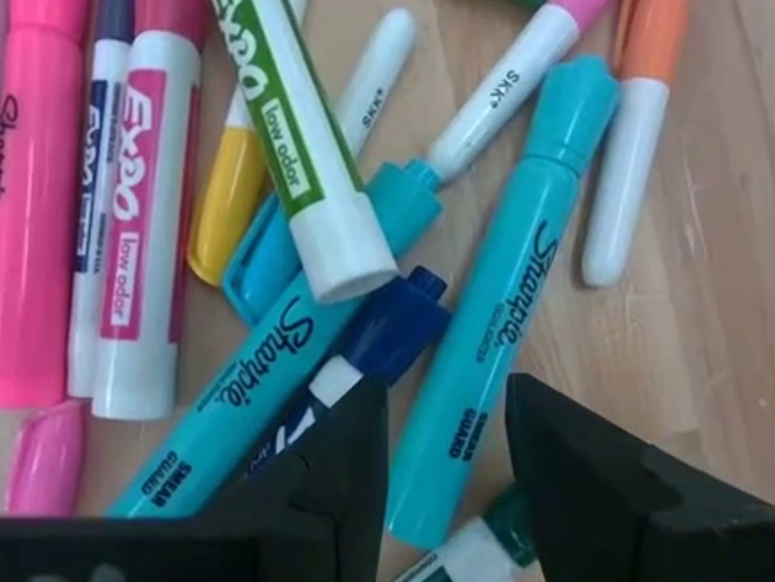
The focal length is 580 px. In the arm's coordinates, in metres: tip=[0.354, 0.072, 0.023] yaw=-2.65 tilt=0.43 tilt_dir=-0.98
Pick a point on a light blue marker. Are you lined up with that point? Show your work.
Light blue marker: pixel (506, 309)
Going straight down, the gripper lands at: (444, 384)
Gap right in the image ≈ 0.014 m
Gap up in the image ≈ 0.016 m
Image right, in the arm's axes = (cos(yaw), sin(yaw)) = (cos(-2.65), sin(-2.65)) = (-0.882, -0.472)
Image up, in the arm's axes = (-sin(yaw), cos(yaw)) = (0.472, -0.882)
Move = gap right × image right + gap up × image up = 0.014 × (-0.882, -0.472) + 0.016 × (0.472, -0.882) = (-0.005, -0.021) m
Target = tip + move = (0.354, 0.072) + (-0.005, -0.021) = (0.349, 0.051) m
Distance to move = √((-0.005)² + (-0.021)²) = 0.022 m
Lined up (within 0.02 m)? 0.022 ≥ 0.02, so no
